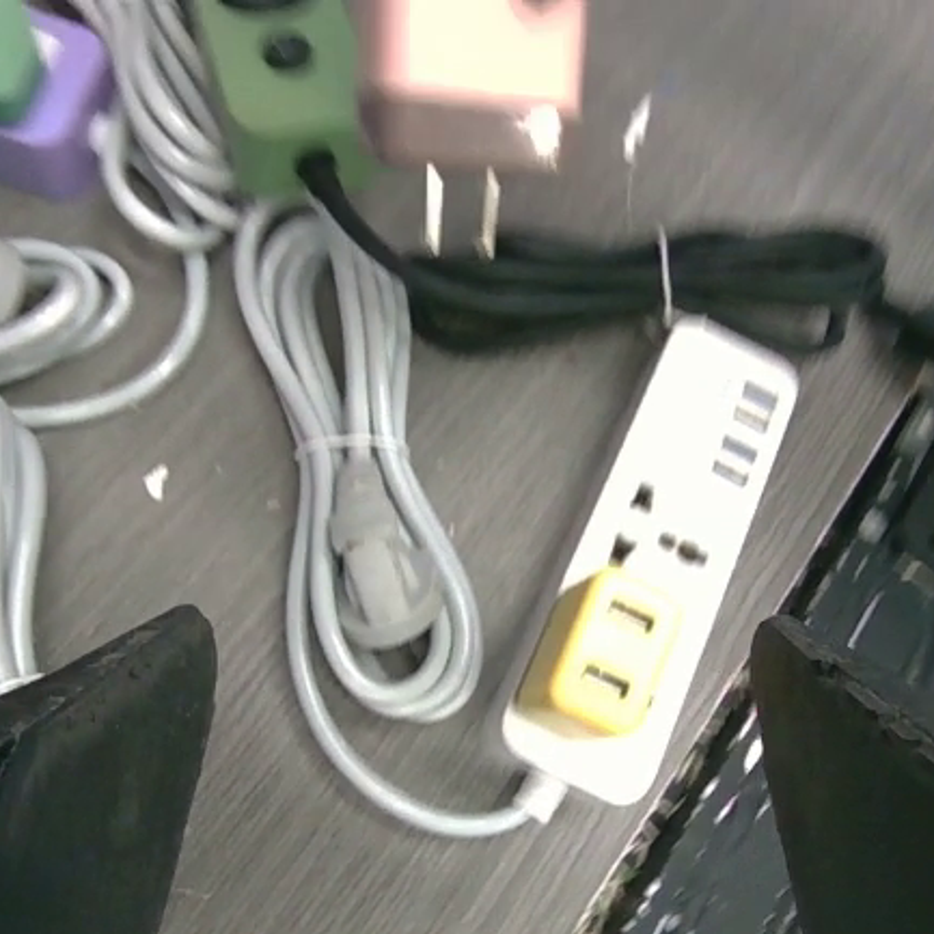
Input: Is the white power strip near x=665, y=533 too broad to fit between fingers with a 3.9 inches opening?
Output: no
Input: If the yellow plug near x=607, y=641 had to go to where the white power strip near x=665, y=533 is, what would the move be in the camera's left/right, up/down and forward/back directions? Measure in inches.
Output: right: 1.0 inches / up: 1.0 inches / forward: 2.4 inches
